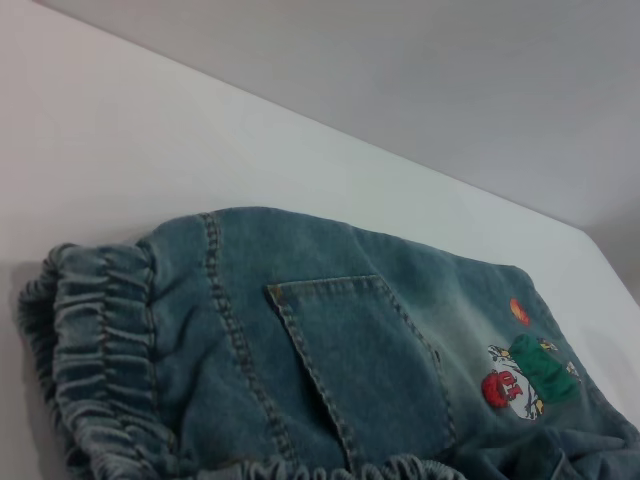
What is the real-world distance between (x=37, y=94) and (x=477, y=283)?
0.348 m

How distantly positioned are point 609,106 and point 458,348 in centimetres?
34.6

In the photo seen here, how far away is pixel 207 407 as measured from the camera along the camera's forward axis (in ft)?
0.780

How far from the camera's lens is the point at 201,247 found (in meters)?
0.282

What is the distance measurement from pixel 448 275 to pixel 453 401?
11.6 centimetres

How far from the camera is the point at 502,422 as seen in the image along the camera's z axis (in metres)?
0.394

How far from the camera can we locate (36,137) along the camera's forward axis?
288 millimetres

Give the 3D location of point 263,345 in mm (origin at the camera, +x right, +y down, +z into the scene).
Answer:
(-24, 49, 289)

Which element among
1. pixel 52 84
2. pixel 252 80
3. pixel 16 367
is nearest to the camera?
pixel 16 367

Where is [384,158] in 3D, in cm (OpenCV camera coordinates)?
(6.2, -7.5, 53.9)

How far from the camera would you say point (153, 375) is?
0.231m

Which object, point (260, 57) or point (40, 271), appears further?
point (260, 57)

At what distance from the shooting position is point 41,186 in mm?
274

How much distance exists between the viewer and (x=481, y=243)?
0.580m

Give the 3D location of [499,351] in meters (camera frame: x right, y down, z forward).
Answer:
(0.137, 0.081, 0.454)

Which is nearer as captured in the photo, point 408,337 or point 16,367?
point 16,367

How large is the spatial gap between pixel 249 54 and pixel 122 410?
27.4 centimetres

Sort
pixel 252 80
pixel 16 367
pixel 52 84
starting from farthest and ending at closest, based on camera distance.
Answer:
pixel 252 80
pixel 52 84
pixel 16 367

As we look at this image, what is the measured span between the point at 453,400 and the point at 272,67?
0.833 ft

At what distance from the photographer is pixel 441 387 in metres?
0.370

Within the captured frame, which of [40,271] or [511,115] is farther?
[511,115]

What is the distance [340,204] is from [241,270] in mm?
152

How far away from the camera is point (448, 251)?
20.47 inches
